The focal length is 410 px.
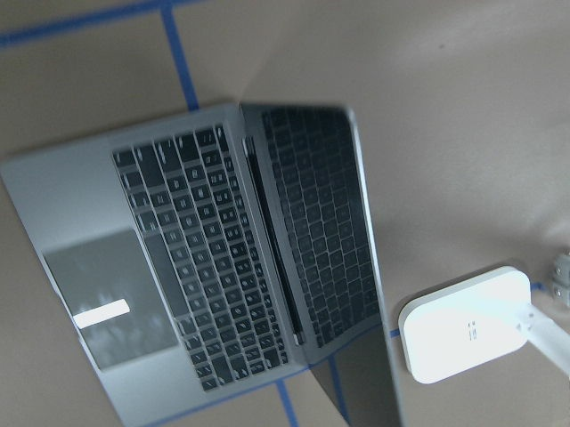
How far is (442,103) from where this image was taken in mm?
404

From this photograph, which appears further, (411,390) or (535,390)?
(535,390)

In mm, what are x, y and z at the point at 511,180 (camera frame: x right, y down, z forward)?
(246, -38, 448)

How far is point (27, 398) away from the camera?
0.374 m

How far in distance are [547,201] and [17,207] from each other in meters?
0.527

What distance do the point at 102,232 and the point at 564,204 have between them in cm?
48.7

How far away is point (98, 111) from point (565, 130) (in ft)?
1.530

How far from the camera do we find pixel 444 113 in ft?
1.336

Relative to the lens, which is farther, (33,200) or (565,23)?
(565,23)

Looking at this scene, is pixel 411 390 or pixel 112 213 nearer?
pixel 112 213

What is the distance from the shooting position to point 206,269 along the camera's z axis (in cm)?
36.5

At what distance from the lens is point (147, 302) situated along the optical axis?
0.364 m

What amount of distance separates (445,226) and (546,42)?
209 mm

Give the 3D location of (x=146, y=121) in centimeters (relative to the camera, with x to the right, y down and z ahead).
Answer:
(-11.3, -7.6, 33.6)

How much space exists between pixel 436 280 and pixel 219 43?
332 millimetres

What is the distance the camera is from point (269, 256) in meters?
0.379

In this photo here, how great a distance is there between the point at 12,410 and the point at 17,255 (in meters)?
0.147

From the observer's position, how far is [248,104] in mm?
340

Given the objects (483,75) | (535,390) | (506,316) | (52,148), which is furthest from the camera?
(535,390)

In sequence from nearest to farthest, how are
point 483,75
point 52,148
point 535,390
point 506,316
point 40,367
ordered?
1. point 52,148
2. point 40,367
3. point 483,75
4. point 506,316
5. point 535,390

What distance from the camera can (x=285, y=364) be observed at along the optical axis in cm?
41.5

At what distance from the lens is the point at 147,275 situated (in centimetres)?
35.7

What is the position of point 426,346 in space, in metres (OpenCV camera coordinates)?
(0.160, 0.149, 0.469)
